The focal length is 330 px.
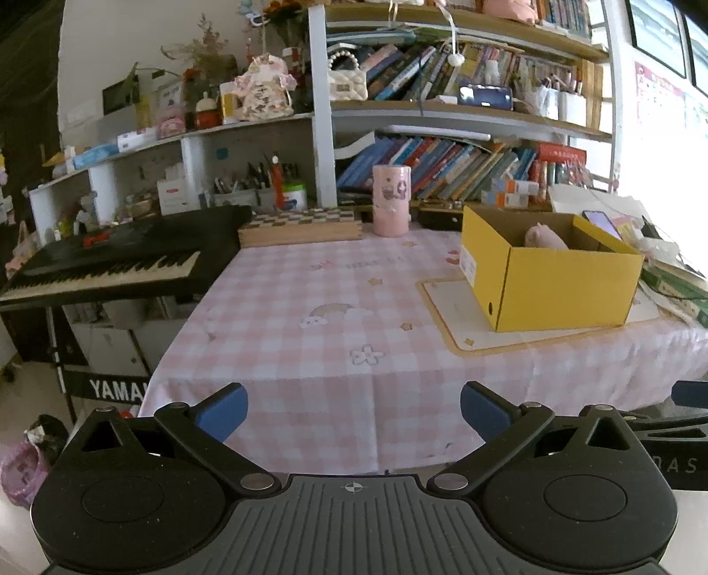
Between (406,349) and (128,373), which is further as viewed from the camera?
(128,373)

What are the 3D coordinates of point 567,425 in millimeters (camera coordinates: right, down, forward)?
(59, 34, 74)

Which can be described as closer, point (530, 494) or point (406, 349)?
point (530, 494)

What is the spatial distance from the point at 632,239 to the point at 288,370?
83.7cm

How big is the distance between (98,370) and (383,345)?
1.44m

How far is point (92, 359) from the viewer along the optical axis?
1115 mm

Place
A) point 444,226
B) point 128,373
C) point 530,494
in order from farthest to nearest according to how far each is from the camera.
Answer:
point 128,373
point 444,226
point 530,494

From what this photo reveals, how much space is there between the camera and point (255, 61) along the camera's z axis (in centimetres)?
62.8

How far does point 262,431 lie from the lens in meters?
0.39

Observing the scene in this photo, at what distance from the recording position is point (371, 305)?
477 millimetres

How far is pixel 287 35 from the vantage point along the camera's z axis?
0.73m

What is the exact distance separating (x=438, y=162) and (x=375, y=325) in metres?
0.66

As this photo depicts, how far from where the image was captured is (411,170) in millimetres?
876

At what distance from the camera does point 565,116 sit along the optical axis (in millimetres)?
708

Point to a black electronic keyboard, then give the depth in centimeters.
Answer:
[110,260], 67.8 centimeters

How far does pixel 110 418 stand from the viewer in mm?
72

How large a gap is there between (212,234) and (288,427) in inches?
20.68

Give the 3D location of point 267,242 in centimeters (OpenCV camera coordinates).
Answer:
(-20.1, -14.2, 72.8)
